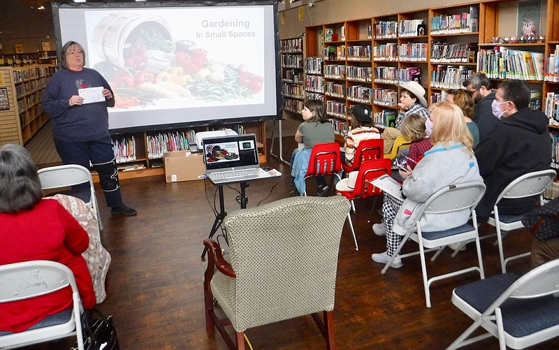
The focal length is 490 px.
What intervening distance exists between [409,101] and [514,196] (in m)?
2.07

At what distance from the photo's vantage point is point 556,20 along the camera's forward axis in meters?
4.76

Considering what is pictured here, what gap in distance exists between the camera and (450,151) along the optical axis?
121 inches

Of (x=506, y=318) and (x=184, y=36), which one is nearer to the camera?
(x=506, y=318)

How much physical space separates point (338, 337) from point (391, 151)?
7.92 feet

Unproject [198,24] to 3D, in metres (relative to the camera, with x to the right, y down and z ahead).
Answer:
(-1.07, -1.97, 6.46)

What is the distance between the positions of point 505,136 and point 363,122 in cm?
191

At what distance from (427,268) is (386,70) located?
4.58 meters

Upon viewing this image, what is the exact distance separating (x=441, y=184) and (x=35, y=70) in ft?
39.3

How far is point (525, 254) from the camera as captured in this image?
141 inches

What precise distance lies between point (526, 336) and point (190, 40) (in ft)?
18.2

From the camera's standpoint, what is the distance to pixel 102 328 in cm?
242

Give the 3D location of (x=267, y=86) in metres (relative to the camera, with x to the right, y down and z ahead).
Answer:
(-0.17, -1.25, 6.93)

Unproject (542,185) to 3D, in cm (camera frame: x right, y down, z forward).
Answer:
(173, 7, 326)

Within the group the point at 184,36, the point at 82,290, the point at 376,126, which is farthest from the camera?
the point at 376,126

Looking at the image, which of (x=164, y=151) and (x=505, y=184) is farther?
(x=164, y=151)

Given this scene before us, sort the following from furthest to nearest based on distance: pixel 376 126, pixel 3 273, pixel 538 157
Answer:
pixel 376 126 → pixel 538 157 → pixel 3 273

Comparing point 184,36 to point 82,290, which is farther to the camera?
point 184,36

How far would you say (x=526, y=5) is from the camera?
17.2ft

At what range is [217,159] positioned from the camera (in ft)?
12.4

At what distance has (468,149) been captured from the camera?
3.11m

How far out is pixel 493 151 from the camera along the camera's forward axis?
11.0ft

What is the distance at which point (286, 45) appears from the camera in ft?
38.8
